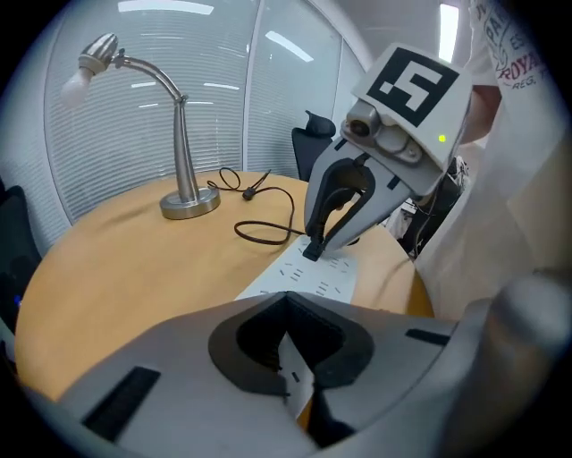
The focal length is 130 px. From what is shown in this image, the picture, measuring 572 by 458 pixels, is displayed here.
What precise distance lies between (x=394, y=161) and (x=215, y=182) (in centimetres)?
55.4

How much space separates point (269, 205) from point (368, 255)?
249mm

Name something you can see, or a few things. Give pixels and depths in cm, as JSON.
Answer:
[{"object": "strip", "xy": [313, 277], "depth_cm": 13.9}]

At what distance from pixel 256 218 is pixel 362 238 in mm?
223

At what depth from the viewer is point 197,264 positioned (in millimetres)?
158

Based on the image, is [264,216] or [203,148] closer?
[264,216]

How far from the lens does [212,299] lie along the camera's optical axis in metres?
0.123

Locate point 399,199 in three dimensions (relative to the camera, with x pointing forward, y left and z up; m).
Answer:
(0.090, -0.095, 0.022)

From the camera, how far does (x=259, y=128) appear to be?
786 mm

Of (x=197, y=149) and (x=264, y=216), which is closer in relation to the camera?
(x=264, y=216)

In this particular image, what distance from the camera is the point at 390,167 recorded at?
0.091m

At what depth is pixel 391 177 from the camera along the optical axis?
93mm

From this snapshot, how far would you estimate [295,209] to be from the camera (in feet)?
1.088

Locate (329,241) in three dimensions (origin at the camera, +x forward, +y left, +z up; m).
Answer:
(0.135, -0.047, -0.015)

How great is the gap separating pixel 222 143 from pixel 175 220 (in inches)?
26.23

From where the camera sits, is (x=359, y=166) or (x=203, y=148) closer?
(x=359, y=166)

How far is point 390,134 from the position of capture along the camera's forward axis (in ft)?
0.266

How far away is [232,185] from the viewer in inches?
18.65
